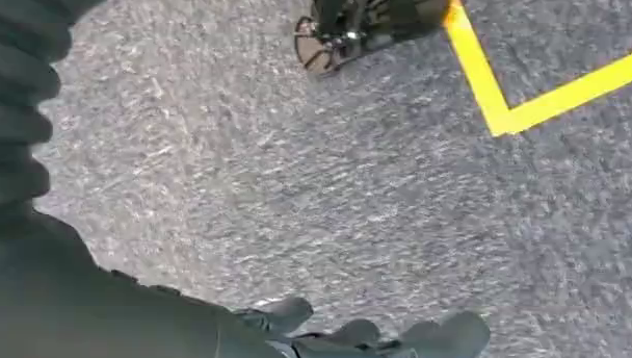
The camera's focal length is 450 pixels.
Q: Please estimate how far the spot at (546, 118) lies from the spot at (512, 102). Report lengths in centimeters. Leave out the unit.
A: 3.5
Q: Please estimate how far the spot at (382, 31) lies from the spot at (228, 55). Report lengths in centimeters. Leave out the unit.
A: 21.1
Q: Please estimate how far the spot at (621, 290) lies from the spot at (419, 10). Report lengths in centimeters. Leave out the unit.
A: 33.7
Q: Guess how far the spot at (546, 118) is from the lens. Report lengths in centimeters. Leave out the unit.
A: 42.5
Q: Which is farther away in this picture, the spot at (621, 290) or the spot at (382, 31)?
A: spot at (382, 31)
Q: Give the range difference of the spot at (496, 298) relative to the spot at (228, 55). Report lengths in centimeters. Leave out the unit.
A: -15.1
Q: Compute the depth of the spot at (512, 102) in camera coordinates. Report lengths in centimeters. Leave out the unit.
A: 43.9
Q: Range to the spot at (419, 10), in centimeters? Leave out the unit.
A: 46.7
